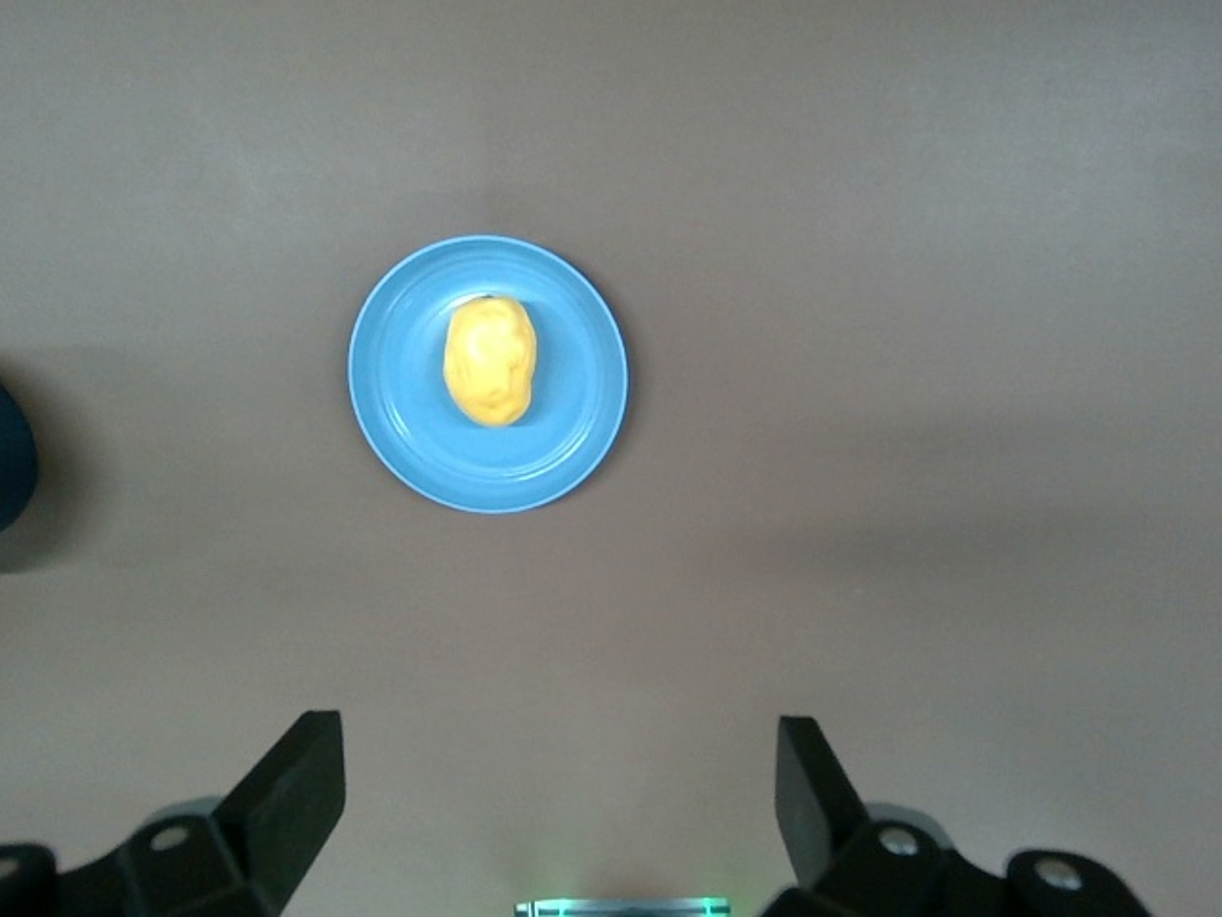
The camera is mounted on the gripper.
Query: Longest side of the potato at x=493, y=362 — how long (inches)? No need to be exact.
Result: Roughly 3 in
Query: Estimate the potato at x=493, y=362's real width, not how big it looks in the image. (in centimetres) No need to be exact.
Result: Roughly 6 cm
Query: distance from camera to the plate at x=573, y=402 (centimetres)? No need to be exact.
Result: Roughly 55 cm
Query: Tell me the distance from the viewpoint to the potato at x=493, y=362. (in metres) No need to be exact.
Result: Roughly 0.50 m
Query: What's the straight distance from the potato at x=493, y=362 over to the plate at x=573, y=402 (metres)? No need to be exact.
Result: Roughly 0.08 m
